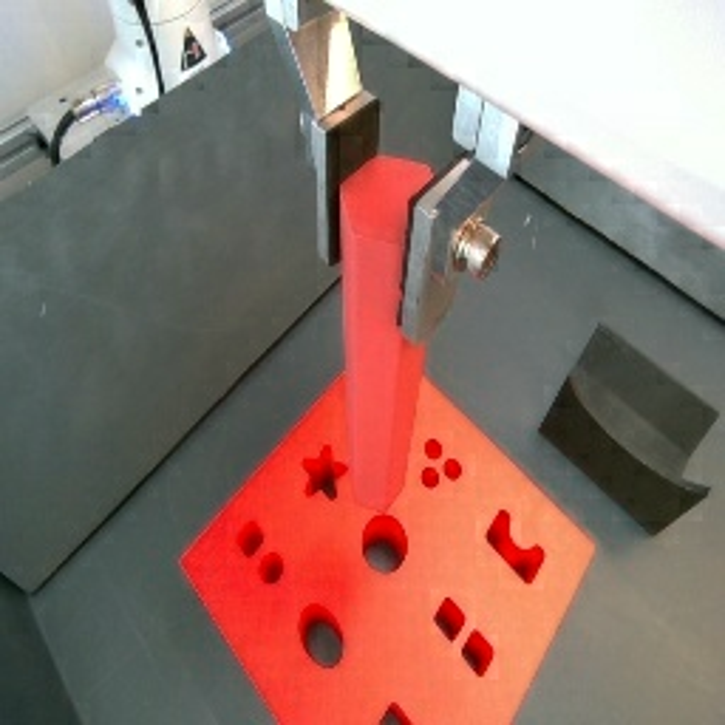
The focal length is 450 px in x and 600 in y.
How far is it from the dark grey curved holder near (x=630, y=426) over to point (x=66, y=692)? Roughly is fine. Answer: 0.53m
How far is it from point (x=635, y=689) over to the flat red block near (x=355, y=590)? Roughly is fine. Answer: 0.23m
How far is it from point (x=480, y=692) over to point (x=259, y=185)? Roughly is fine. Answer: 0.39m
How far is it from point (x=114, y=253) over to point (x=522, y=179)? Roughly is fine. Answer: 0.50m
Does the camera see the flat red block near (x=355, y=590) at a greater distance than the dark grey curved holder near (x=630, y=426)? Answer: nope
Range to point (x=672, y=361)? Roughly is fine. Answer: 0.48m
